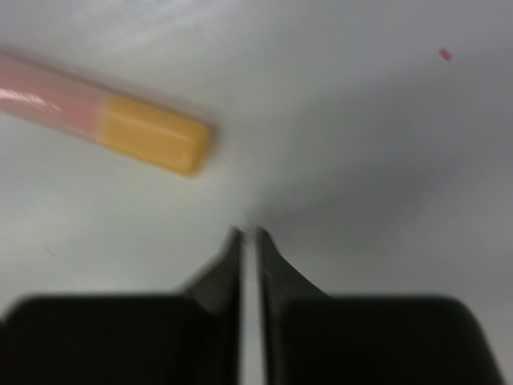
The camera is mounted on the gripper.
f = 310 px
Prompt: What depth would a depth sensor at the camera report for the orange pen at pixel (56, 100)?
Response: ~12.3 centimetres.

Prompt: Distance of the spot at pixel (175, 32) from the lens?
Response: ~12.5 centimetres.

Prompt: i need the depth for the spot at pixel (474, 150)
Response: ~13.7 centimetres.

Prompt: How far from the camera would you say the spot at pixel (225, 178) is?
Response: ~14.9 centimetres.

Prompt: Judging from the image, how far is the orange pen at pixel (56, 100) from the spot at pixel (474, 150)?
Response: ~17.8 centimetres.

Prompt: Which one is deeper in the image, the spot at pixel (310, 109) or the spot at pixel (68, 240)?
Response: The spot at pixel (68, 240).

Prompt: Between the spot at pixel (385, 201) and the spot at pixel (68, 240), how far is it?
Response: ~16.5 centimetres.

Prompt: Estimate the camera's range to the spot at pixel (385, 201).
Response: ~14.9 centimetres.

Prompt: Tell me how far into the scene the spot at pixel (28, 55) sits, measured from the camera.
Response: ~13.1 centimetres.

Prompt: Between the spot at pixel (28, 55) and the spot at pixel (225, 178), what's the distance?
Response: ~9.8 centimetres.

